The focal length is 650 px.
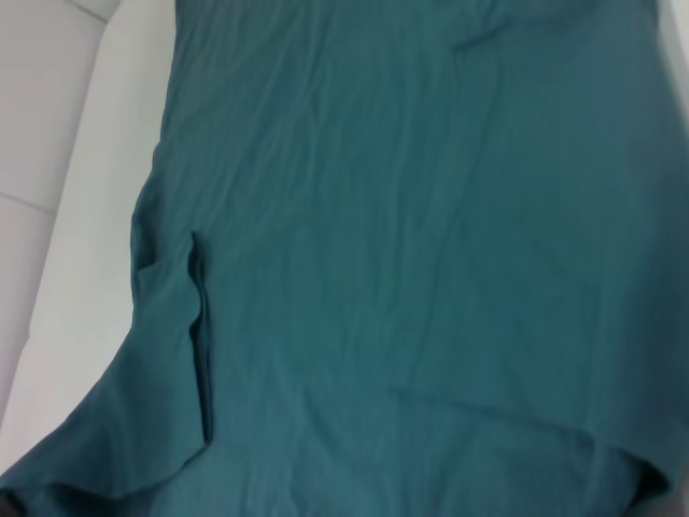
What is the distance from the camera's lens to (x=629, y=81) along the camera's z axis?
0.253m

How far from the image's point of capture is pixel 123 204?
29.13 inches

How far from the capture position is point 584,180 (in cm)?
25.4

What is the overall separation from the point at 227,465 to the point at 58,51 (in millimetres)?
959

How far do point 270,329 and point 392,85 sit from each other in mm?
163

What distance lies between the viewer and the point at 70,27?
1137 mm

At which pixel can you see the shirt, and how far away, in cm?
[409,248], 32.1 cm

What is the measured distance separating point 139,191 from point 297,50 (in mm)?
289

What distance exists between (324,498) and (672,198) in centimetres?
19.9

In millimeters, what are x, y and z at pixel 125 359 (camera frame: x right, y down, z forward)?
(-183, 80, 535)

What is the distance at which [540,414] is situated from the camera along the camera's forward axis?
0.783 feet

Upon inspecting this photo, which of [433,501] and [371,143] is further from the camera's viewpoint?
[371,143]

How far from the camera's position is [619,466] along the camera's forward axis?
21.4 cm

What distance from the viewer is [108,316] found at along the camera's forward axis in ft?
2.154

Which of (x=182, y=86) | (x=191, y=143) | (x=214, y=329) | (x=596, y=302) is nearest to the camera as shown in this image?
(x=596, y=302)

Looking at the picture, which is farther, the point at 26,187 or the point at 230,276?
the point at 26,187

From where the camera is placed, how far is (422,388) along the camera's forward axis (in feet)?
0.936

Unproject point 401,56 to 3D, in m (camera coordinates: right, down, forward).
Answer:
(0.030, -0.121, 0.388)
